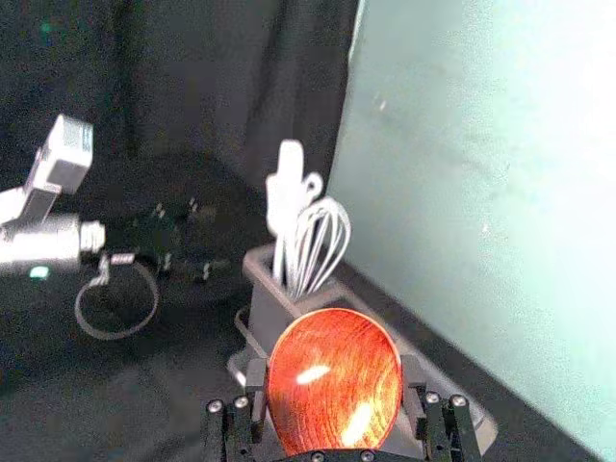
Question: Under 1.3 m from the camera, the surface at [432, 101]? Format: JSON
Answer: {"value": true}

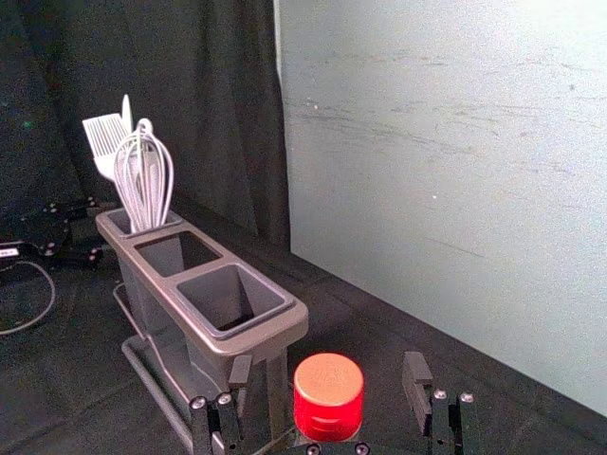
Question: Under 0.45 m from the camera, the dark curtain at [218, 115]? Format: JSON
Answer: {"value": false}

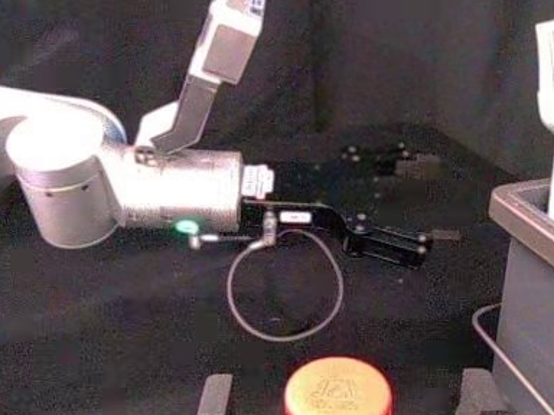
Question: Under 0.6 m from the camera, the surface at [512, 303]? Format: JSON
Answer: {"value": true}

